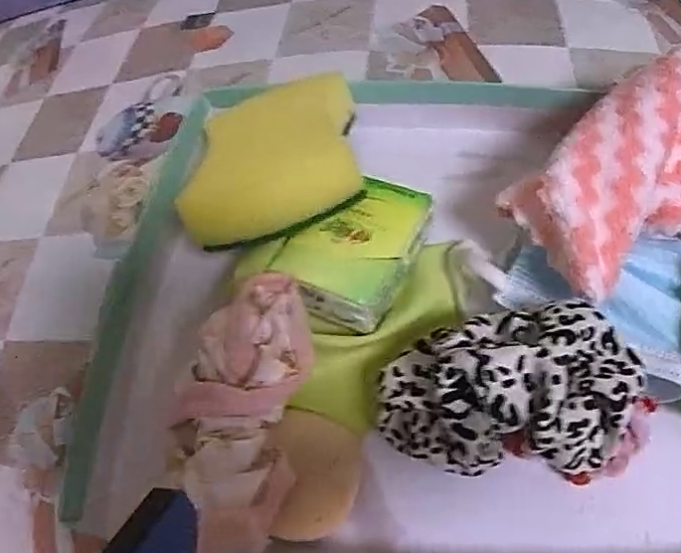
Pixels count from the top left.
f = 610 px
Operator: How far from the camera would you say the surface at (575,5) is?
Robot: ~370 millimetres
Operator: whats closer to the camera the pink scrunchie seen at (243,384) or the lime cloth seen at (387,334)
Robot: the pink scrunchie
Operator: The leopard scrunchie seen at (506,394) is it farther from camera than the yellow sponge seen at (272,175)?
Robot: no
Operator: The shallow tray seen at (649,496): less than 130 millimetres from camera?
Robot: no
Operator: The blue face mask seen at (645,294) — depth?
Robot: ~218 millimetres
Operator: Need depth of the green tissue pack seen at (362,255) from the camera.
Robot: ~240 millimetres
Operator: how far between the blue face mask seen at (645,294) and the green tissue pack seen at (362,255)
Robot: ~114 millimetres
